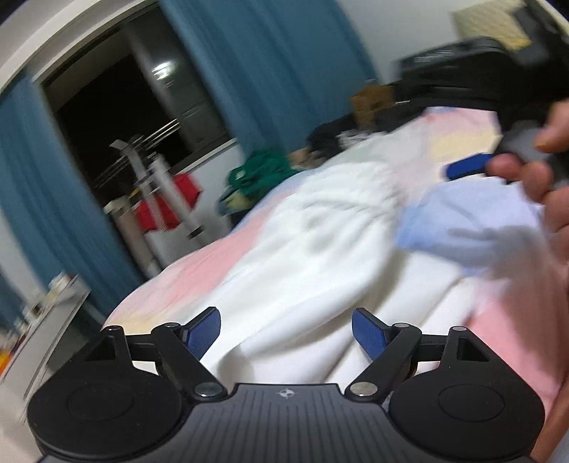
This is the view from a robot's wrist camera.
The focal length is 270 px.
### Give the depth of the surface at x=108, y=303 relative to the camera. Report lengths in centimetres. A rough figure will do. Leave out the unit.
169

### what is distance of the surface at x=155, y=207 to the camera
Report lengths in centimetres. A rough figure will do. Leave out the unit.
129

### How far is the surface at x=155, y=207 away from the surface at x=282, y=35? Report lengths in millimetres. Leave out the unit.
1561

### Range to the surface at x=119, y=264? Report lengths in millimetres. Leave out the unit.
1670

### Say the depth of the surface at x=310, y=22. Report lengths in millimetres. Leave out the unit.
1567

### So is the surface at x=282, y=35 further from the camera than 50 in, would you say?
Yes

